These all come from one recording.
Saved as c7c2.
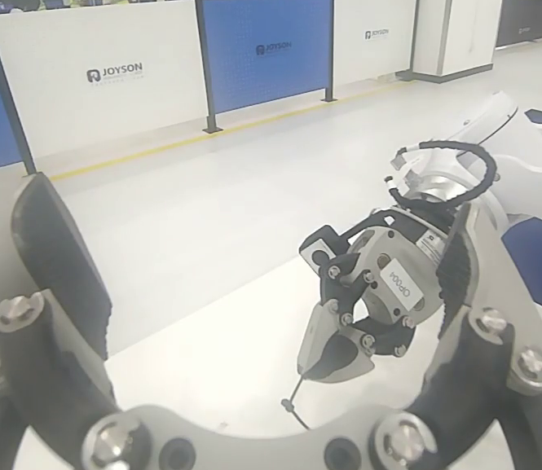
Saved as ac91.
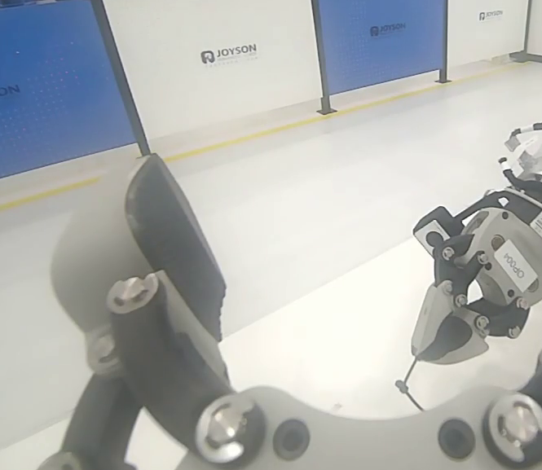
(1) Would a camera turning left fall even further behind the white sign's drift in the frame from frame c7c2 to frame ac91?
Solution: yes
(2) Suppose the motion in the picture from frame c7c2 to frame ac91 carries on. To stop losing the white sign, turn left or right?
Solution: right
